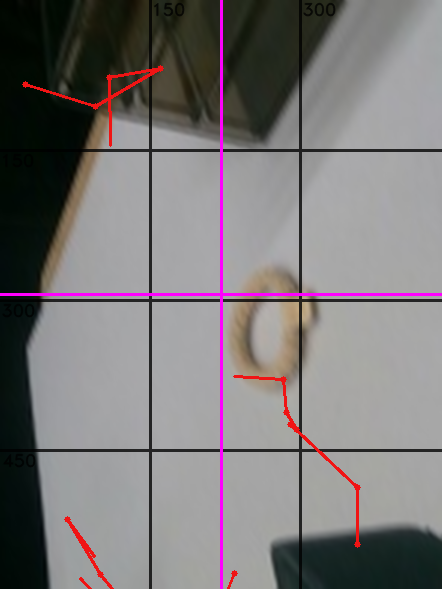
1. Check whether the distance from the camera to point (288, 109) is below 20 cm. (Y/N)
N
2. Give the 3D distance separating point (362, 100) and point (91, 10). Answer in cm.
Best guess: 11.1 cm.
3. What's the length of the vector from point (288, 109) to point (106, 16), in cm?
The distance is about 9.3 cm.
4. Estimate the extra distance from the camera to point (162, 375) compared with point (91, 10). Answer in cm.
Estimated 16.2 cm.
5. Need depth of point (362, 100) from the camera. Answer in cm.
It's 25.3 cm away.
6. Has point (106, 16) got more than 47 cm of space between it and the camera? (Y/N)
N
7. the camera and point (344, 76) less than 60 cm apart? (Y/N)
Y
